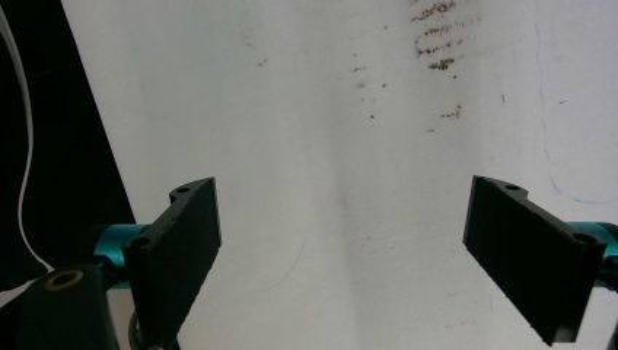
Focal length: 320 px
1. From the camera's point of view, which is nearer: the brownish smudges at (436, 37) or point (392, 289)?
A: the brownish smudges at (436, 37)
B: point (392, 289)
A: the brownish smudges at (436, 37)
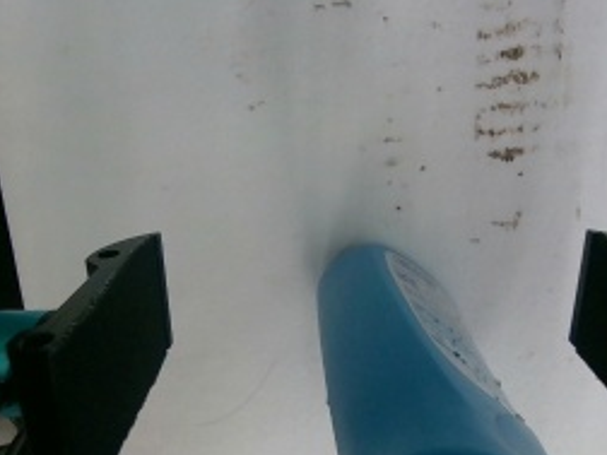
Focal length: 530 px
2. From the camera's point of view, which is nearer: the blue plastic bottle at (432, 410) or point (99, 30)?
A: point (99, 30)
B: the blue plastic bottle at (432, 410)
B: the blue plastic bottle at (432, 410)
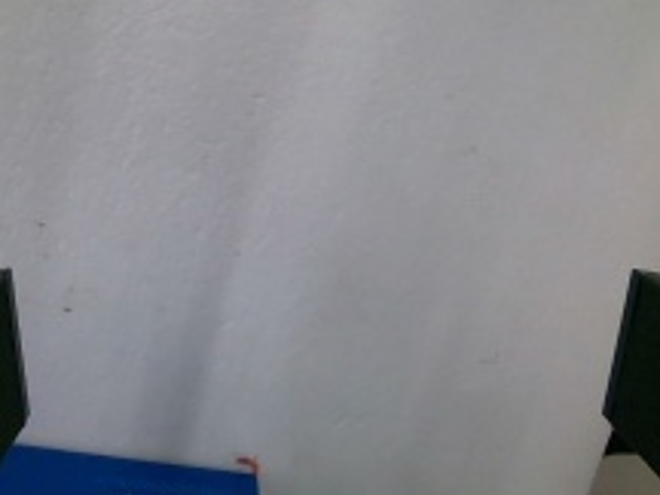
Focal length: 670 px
3. From the camera's point of view, which is nearer: point (343, 13) or point (401, 395)?
A: point (343, 13)
B: point (401, 395)
A: point (343, 13)
